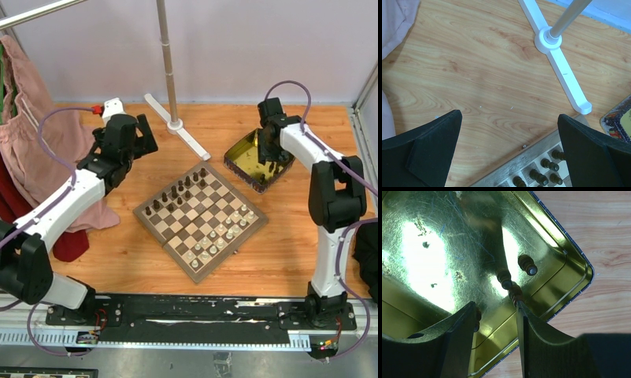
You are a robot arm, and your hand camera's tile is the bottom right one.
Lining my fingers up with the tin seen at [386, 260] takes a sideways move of 107 millimetres to the left.
